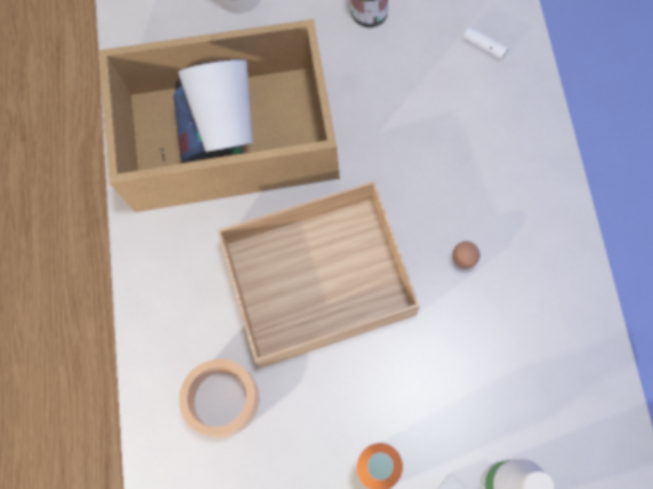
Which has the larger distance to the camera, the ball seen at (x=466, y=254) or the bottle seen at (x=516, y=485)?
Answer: The ball
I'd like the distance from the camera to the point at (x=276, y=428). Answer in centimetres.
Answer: ~105.9 centimetres
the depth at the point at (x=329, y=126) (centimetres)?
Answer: ~104.9 centimetres
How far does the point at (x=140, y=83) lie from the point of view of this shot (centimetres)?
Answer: ~117.9 centimetres
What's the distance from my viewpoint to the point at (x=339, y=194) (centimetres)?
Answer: ~108.2 centimetres
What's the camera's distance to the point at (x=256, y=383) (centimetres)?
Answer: ~107.6 centimetres
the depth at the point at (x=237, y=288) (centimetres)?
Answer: ~105.8 centimetres
